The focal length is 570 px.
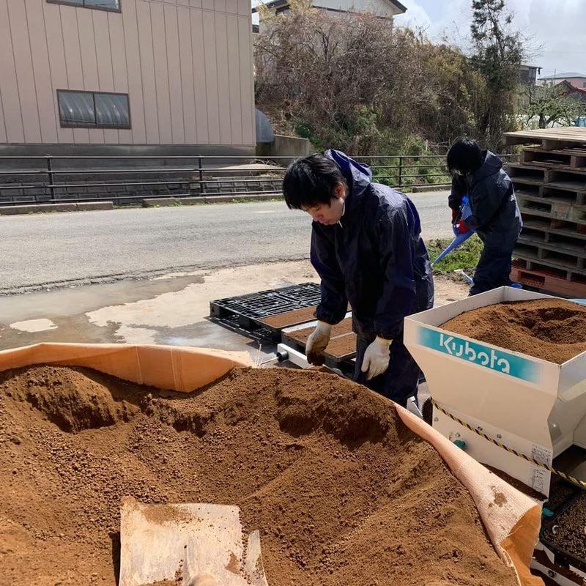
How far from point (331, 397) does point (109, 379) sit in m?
1.05

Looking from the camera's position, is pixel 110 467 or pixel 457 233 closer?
pixel 110 467

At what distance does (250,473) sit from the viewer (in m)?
2.21

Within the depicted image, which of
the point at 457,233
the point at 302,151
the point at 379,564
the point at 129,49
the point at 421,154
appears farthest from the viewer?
the point at 421,154

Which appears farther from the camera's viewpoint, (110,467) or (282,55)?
(282,55)

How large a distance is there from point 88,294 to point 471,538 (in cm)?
542

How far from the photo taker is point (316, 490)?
2.02 m

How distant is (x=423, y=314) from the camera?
2600mm

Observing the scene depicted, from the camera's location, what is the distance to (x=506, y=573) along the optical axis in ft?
4.86

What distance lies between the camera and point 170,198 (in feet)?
44.1

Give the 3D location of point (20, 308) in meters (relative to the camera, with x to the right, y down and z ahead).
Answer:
(-2.74, 0.15, 5.67)

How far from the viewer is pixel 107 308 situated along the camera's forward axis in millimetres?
5730

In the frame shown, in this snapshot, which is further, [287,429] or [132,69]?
[132,69]

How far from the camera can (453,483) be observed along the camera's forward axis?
1760 mm

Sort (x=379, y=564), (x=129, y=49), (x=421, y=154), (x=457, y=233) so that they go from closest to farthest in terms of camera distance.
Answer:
(x=379, y=564)
(x=457, y=233)
(x=129, y=49)
(x=421, y=154)

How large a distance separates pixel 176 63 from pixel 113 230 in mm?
7469

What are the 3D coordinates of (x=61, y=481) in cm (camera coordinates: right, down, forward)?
(-91, 74, 221)

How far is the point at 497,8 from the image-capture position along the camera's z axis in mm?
24625

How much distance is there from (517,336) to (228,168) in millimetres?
14452

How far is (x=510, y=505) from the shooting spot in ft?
5.33

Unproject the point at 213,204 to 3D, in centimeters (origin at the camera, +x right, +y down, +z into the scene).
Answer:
(-192, -213, 1362)

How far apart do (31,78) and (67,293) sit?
9386 mm

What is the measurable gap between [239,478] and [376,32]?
22472 millimetres
